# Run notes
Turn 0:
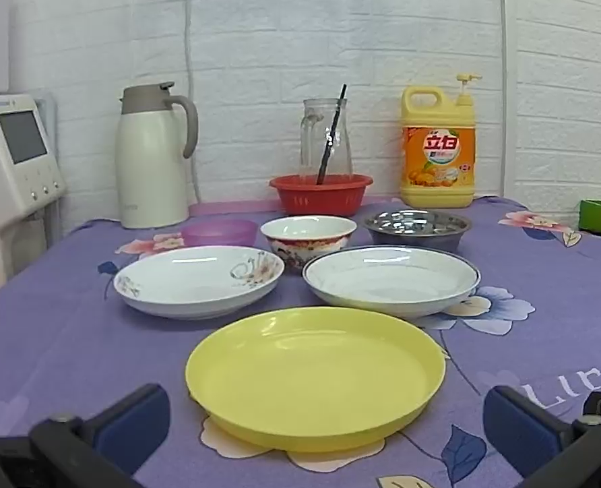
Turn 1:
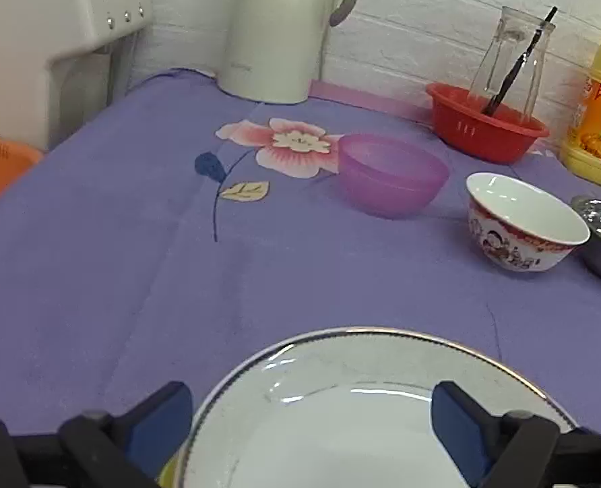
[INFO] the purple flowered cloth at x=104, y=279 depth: 27.7 cm
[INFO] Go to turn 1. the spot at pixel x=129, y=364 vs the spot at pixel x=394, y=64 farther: the spot at pixel x=394, y=64
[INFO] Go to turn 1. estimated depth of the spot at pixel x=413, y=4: 68.6 cm
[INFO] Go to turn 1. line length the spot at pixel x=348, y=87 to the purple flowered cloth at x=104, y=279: 58.2 cm
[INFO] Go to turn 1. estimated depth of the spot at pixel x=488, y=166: 61.3 cm
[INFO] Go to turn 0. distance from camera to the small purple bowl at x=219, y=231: 62.7 cm
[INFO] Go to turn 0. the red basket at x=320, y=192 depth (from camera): 82.7 cm
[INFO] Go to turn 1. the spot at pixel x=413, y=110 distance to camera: 73.1 cm
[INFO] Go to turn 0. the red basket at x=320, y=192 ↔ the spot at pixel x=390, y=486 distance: 62.6 cm
